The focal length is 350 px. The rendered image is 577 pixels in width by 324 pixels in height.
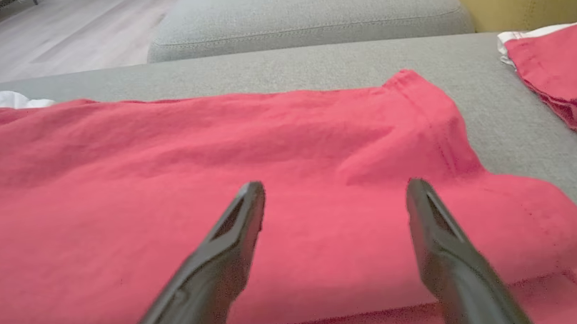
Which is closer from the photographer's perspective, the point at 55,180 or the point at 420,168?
the point at 420,168

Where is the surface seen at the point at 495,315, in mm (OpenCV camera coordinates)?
(38, 28, 60)

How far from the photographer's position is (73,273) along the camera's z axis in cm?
13.5

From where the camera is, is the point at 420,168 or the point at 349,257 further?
the point at 420,168

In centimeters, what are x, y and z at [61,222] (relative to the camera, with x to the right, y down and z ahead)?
(-9.4, 2.5, 15.7)

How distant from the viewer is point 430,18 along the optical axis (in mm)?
535

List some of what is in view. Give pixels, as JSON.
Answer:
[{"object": "stacked red layers", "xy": [230, 185]}]

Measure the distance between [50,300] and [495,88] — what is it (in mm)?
285

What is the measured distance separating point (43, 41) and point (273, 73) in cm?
206.2

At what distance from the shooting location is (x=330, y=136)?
19.6 cm

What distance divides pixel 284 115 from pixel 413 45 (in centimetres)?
20.3

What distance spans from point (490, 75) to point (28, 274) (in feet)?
1.006

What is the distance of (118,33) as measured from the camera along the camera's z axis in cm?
181.6

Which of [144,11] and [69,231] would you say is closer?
[69,231]

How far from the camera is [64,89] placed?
0.350 meters

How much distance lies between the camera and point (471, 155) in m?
0.165

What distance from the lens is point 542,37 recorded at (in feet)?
0.859

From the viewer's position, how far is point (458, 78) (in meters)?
0.265
